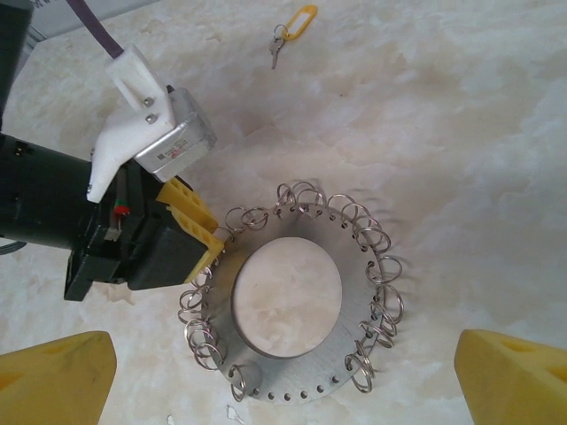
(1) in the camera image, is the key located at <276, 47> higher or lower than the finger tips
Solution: higher
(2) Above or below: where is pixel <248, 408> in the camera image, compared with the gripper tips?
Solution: below
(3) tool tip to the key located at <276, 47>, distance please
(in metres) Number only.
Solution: 0.346
